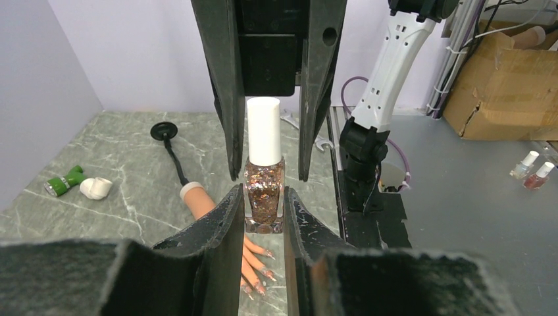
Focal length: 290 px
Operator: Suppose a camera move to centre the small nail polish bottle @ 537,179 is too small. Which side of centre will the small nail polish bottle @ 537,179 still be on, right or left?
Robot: right
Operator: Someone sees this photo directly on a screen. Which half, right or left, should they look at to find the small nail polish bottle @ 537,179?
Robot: right
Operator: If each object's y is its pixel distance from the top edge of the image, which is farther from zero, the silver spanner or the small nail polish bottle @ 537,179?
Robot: the small nail polish bottle
